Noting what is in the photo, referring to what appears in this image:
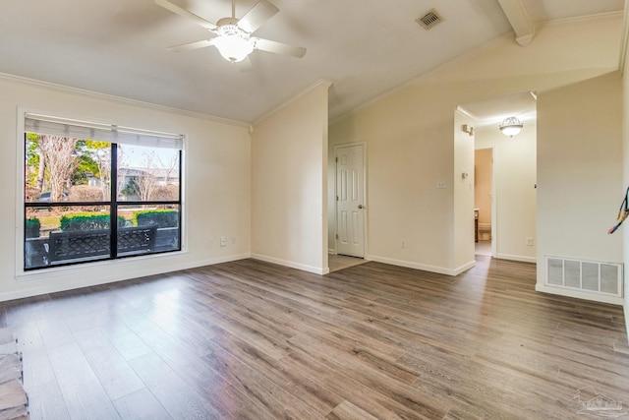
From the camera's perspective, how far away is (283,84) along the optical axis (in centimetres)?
421

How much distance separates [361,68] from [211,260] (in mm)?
3867

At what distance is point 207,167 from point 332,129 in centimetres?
254

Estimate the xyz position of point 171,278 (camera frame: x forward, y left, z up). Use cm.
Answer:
(419, 205, -98)

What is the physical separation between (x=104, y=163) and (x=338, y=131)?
391cm

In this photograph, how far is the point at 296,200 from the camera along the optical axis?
4.78 meters

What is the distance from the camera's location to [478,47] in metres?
3.90

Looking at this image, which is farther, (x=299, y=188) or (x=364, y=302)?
(x=299, y=188)

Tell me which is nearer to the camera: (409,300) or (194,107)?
(409,300)

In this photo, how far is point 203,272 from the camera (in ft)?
14.8

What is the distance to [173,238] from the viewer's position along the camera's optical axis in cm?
474

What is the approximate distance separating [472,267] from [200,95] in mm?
4975

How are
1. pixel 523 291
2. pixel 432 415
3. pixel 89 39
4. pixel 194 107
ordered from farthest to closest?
pixel 194 107
pixel 523 291
pixel 89 39
pixel 432 415

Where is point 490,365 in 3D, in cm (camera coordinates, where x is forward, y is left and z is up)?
(201, -121, -107)

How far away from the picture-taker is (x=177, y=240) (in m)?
4.77

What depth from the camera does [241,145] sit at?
5465mm

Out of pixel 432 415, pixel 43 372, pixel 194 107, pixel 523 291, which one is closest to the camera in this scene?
pixel 432 415

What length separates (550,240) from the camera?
3473mm

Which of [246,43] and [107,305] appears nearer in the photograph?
[246,43]

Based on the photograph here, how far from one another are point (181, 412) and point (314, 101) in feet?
13.1

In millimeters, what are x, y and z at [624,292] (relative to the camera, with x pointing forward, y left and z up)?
(2979, -3153, -839)

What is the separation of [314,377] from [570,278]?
130 inches

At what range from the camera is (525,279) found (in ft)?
13.3
